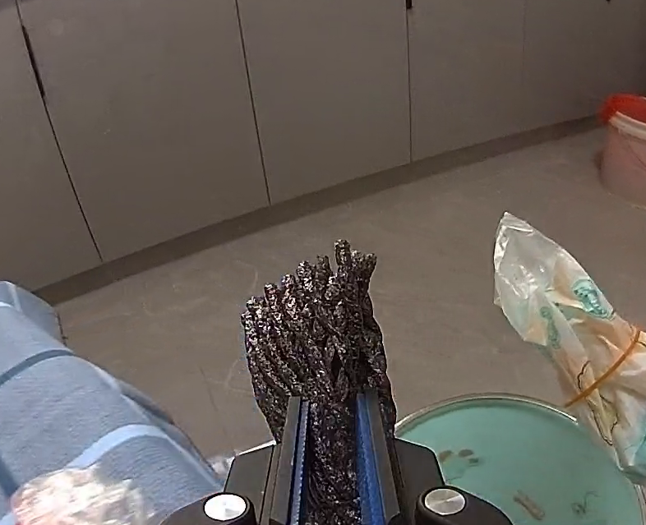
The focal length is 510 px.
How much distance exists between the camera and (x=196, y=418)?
2.821 feet

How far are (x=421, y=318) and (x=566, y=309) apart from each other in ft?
2.72

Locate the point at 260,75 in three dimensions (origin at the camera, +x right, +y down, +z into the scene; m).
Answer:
(-0.133, -0.403, 1.040)

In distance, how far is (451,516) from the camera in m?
0.07

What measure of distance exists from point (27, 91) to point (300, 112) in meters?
0.60

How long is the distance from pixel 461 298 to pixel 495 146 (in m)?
0.64

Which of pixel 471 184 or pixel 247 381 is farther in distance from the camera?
pixel 471 184

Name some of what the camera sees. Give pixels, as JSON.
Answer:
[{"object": "black mesh wad", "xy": [319, 335]}]

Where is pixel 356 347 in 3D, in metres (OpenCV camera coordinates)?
(0.008, 0.022, 0.128)

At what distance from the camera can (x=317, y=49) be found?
1.06 m

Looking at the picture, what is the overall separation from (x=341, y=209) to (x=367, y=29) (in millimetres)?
472

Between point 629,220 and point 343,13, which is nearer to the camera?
point 343,13

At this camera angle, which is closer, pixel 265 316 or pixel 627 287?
pixel 265 316

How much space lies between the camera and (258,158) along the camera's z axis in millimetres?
1149

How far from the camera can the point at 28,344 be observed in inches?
12.69

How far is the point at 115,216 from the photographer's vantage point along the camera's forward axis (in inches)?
41.92

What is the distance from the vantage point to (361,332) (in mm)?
130

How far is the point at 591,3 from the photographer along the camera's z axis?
4.248 feet
